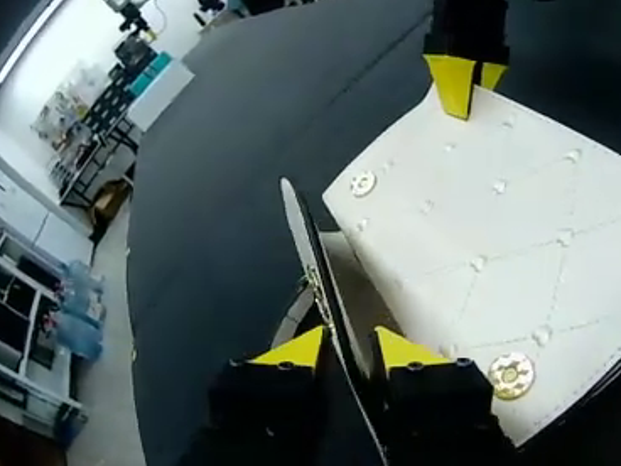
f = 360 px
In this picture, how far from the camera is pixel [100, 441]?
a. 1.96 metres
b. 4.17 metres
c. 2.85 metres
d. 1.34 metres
a.

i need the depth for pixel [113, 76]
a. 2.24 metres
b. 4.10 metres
b.

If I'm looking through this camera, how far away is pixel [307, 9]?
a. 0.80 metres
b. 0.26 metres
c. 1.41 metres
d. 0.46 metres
a.

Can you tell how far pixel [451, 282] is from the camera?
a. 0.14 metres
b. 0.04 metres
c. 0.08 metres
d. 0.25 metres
a.

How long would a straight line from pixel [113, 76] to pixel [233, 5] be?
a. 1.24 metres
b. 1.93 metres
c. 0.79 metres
b.

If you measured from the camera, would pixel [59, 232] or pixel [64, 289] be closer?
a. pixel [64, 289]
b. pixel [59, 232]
a.

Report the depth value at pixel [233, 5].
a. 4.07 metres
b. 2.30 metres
a.

